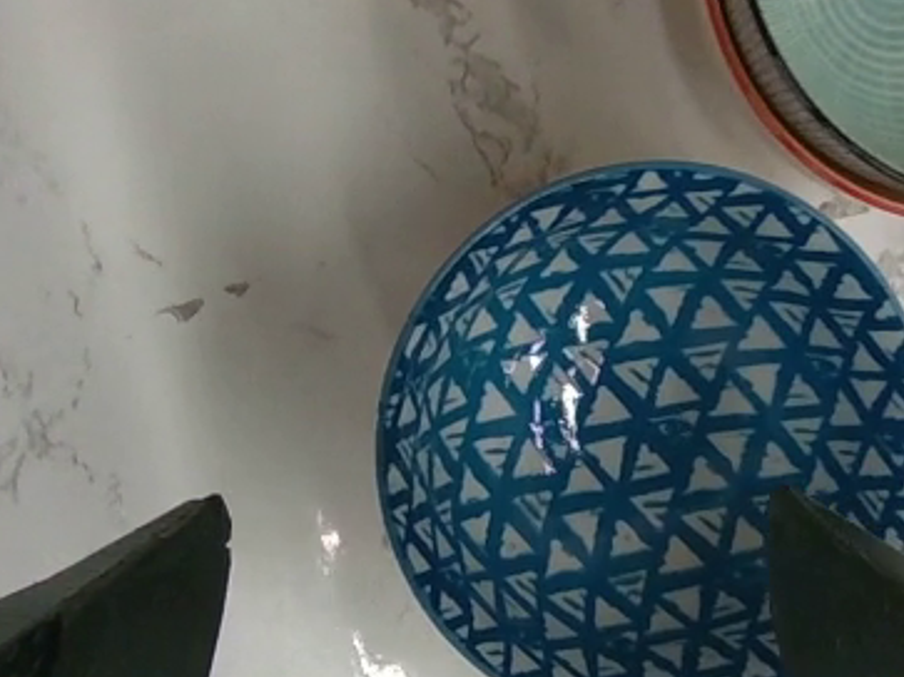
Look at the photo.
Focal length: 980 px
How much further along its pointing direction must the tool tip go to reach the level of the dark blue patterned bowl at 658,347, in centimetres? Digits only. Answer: 8.5
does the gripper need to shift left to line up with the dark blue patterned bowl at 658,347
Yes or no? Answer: No.
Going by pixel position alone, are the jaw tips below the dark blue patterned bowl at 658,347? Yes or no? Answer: Yes.
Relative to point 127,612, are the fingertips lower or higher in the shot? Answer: Higher.
